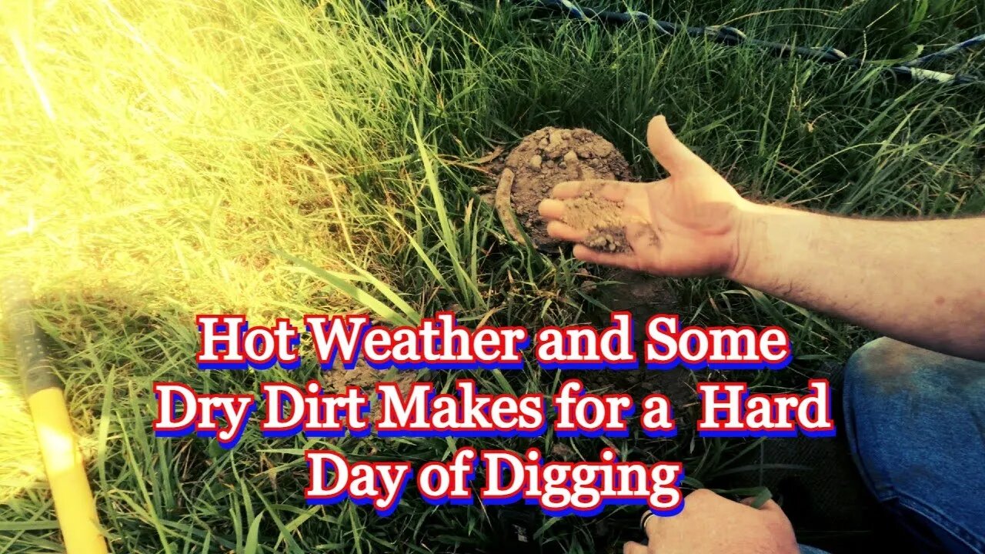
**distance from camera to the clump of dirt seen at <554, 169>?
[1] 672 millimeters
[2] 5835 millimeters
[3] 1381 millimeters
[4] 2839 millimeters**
1

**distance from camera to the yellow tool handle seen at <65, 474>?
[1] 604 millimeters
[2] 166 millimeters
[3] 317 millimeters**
1

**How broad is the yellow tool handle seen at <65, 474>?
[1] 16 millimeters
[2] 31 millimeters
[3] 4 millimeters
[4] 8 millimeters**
2

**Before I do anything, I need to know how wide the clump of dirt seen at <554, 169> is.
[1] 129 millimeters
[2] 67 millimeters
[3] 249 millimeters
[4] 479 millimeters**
1

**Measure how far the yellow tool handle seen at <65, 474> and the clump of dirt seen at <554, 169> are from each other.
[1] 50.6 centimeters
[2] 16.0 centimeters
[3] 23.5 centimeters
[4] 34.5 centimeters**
1

